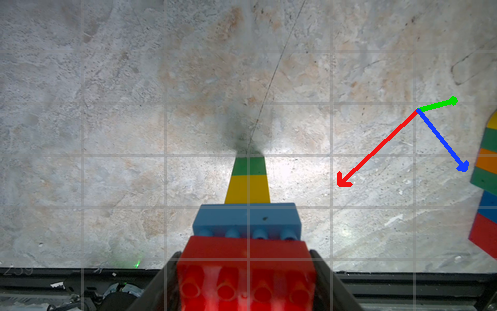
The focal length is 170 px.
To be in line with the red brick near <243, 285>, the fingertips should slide 0.1 centimeters left.
